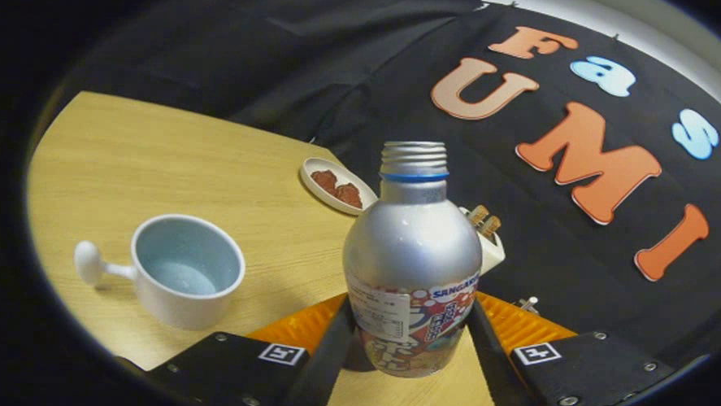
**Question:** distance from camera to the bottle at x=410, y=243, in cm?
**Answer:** 9.8 cm

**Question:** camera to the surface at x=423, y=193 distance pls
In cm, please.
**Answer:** 10.4 cm

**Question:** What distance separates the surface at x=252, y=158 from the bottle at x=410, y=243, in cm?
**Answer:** 47.1 cm

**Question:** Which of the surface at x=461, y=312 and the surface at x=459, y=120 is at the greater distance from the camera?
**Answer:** the surface at x=459, y=120

